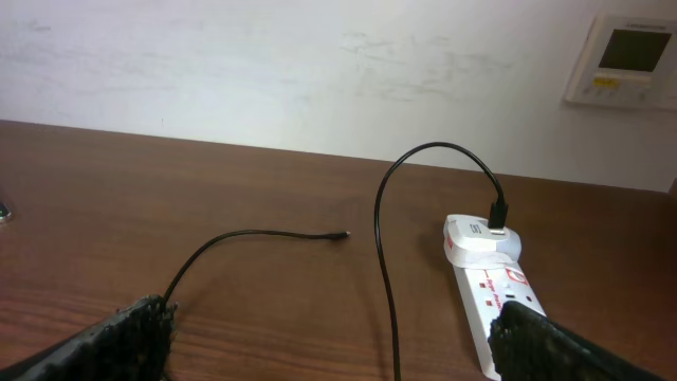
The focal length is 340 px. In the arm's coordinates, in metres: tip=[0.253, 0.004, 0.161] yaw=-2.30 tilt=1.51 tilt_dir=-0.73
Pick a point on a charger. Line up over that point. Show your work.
Charger: pixel (482, 242)
Spot straight below the gripper: below the image
Gap right in the image ≈ 0.149 m
Gap up in the image ≈ 0.201 m
Image right, in the arm's axes = (cos(yaw), sin(yaw)) = (cos(-2.30), sin(-2.30)) = (-0.666, -0.746)
Image up, in the arm's axes = (-sin(yaw), cos(yaw)) = (0.746, -0.666)
Move = gap right · image right + gap up · image up = 0.149 · (-0.666, -0.746) + 0.201 · (0.746, -0.666) = (0.051, -0.245) m
New position = tip + move = (0.253, 0.004) + (0.051, -0.245) = (0.304, -0.241) m
Distance to move = √(0.051² + (-0.245)²) = 0.250 m
Already lined up (within 0.02 m)? 0.250 ≥ 0.02, so no
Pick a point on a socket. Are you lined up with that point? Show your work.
Socket: pixel (492, 291)
Spot straight below the gripper: below the image
Gap right in the image ≈ 0.153 m
Gap up in the image ≈ 0.165 m
Image right, in the arm's axes = (cos(yaw), sin(yaw)) = (cos(-2.30), sin(-2.30)) = (-0.666, -0.746)
Image up, in the arm's axes = (-sin(yaw), cos(yaw)) = (0.746, -0.666)
Move = gap right · image right + gap up · image up = 0.153 · (-0.666, -0.746) + 0.165 · (0.746, -0.666) = (0.021, -0.224) m
New position = tip + move = (0.253, 0.004) + (0.021, -0.224) = (0.274, -0.220) m
Distance to move = √(0.021² + (-0.224)²) = 0.225 m
Lined up (within 0.02 m)? 0.225 ≥ 0.02, so no
